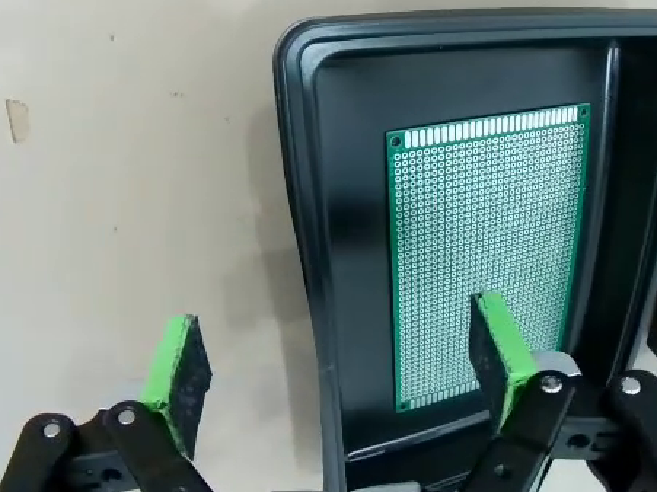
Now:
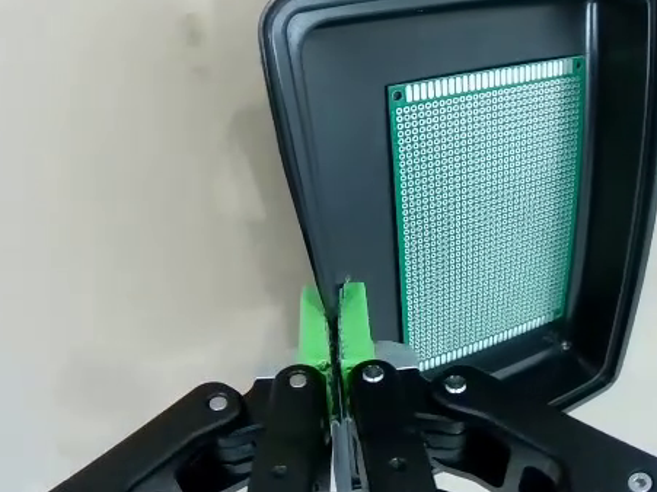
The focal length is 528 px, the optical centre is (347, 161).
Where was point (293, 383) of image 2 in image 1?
on the gripper
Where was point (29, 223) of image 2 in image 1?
out of view
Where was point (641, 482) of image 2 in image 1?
out of view
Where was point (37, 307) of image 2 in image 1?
out of view
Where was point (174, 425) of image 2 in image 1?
on the gripper
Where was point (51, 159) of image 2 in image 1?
out of view
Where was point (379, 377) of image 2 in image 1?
on the gripper
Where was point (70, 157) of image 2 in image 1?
out of view
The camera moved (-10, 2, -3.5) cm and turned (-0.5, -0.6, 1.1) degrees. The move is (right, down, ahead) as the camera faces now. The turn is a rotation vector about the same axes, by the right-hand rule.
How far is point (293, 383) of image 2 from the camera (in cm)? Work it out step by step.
In image 1: it moves with the camera, so can't triangulate
Depth ≈ 10.0 cm
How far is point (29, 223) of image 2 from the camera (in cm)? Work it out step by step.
In image 1: out of view, so can't triangulate
Depth ≈ 14.0 cm
